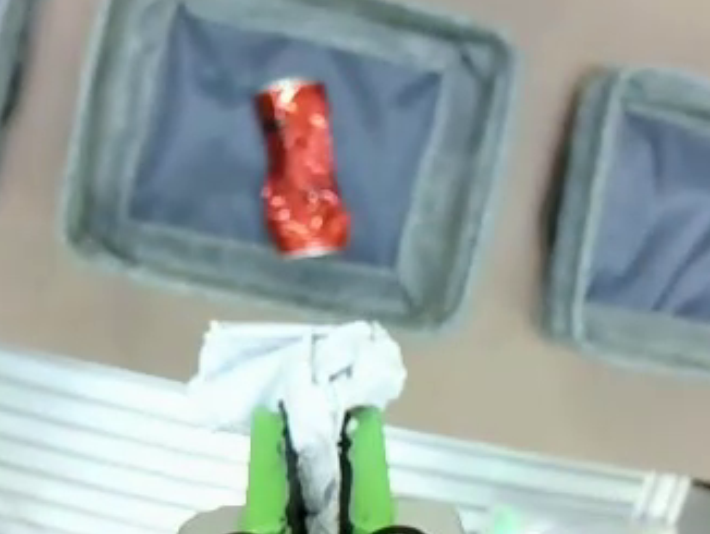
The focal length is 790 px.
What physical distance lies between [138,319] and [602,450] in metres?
0.41

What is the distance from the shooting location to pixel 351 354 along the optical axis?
14.9 centimetres

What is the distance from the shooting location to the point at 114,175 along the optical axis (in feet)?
1.86

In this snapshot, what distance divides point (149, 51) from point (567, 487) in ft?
2.00

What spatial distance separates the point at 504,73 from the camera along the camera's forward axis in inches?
21.15

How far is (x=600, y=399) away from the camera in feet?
2.15

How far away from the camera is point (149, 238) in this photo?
0.58 meters

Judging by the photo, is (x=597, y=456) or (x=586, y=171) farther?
(x=597, y=456)

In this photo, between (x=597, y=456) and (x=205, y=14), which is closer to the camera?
(x=205, y=14)

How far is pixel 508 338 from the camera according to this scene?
0.64 meters

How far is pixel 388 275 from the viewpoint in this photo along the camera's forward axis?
0.61 meters

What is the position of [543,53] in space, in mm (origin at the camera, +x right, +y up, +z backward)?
(151, 169, -608)

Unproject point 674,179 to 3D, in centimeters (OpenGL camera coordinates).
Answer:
(26.8, 7.2, -63.1)

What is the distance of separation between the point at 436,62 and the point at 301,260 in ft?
0.59

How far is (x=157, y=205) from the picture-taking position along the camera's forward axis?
1.902 feet

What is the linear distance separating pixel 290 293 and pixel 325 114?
138 mm

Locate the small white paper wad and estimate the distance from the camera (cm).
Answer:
(303,365), 14.7 cm

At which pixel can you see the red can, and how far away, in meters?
[299,166], 0.550 meters

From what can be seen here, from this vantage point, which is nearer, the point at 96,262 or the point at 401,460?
the point at 96,262
